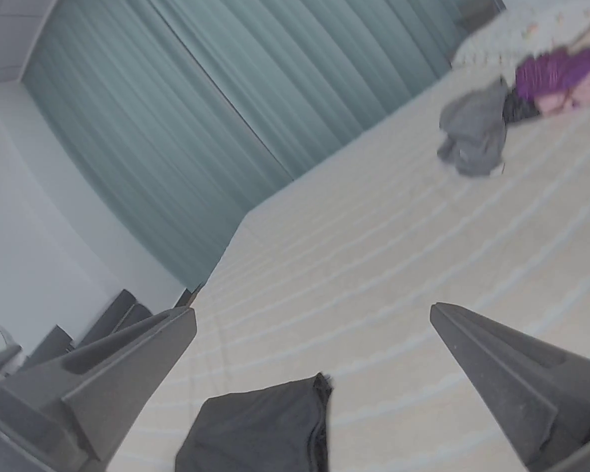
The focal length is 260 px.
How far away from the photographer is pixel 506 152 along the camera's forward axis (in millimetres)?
432

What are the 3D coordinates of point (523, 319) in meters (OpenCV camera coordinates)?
(0.268, 0.114, 0.246)

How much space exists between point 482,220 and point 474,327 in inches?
16.35

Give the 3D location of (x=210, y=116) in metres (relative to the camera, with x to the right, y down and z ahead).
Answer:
(-0.603, -0.807, 1.628)

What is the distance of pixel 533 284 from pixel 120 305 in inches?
100.77

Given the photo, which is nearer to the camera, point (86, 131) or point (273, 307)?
point (273, 307)

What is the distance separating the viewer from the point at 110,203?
2173 millimetres

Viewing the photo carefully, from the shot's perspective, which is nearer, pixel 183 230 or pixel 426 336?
pixel 426 336

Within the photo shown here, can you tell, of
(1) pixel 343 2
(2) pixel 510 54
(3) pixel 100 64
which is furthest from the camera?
(3) pixel 100 64

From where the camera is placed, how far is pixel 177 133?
1724 mm

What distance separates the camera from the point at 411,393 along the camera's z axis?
11.50 inches

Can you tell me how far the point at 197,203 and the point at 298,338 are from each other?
178.2 centimetres

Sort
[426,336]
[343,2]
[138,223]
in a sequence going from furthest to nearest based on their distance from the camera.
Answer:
1. [138,223]
2. [343,2]
3. [426,336]

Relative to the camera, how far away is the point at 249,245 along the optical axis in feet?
3.79

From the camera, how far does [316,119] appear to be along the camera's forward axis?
61.58 inches

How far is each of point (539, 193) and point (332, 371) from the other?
1.450 ft

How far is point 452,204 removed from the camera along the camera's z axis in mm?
468

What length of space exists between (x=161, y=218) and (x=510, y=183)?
2389 millimetres

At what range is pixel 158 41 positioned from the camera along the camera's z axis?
1.35 meters

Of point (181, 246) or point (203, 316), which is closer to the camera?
point (203, 316)

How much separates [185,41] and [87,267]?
211.0 cm

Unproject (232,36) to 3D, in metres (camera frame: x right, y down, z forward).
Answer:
(-0.421, -1.236, 1.311)

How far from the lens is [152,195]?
2052mm
